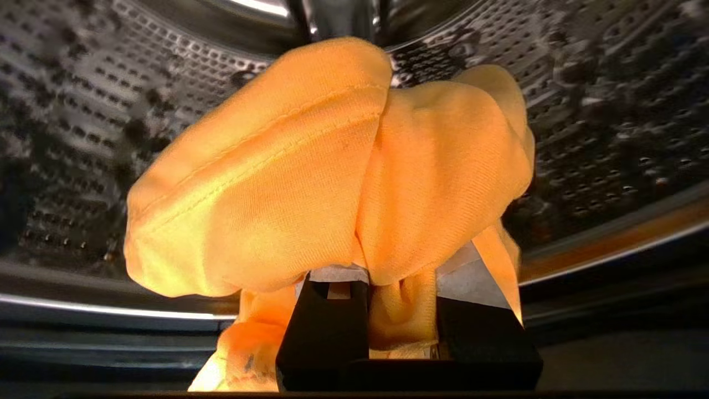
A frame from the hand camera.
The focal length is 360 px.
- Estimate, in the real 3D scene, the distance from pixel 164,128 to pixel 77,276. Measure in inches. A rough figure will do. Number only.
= 8
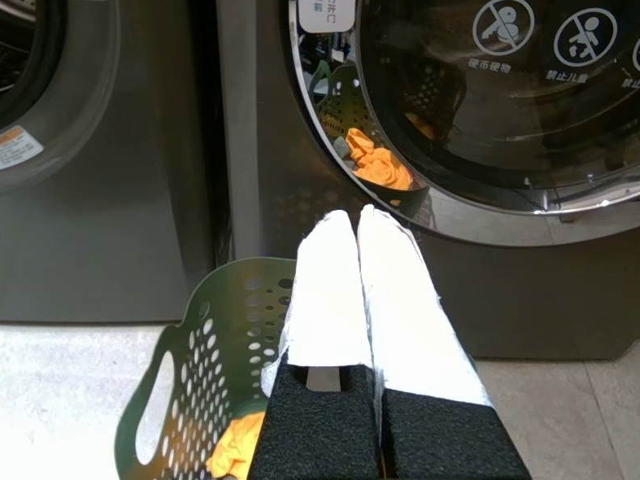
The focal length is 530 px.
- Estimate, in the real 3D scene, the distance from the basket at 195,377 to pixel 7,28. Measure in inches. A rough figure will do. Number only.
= 33
